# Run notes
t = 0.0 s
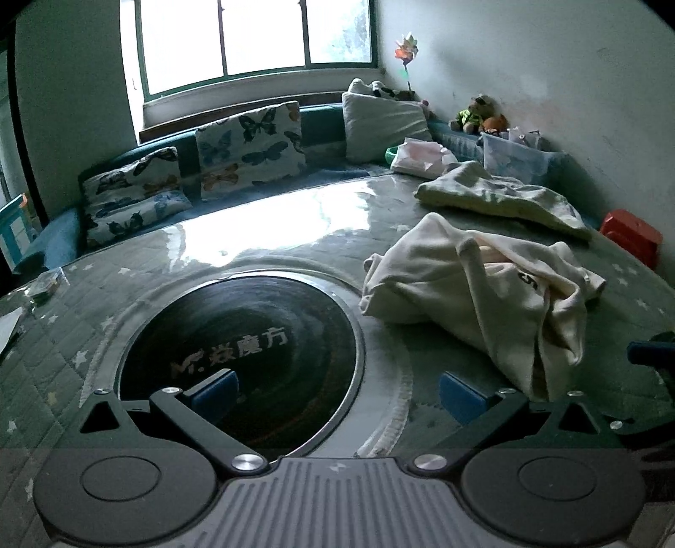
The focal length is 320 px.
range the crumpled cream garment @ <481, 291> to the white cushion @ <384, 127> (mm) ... 1872
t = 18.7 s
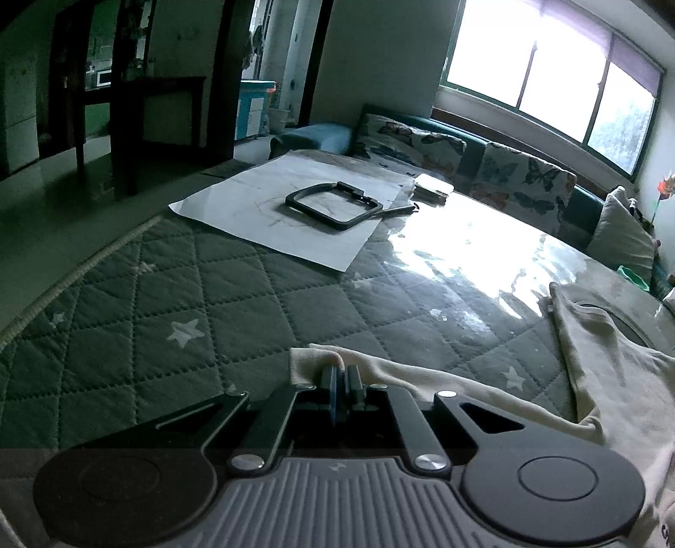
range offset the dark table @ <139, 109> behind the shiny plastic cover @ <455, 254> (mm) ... 1637
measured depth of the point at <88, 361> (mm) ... 151
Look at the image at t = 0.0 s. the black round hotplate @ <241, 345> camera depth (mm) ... 274
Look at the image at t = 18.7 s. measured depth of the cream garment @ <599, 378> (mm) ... 223
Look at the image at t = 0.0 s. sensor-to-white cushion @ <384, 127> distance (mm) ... 1756
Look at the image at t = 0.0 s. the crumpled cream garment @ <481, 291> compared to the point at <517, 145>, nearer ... crumpled cream garment @ <481, 291>
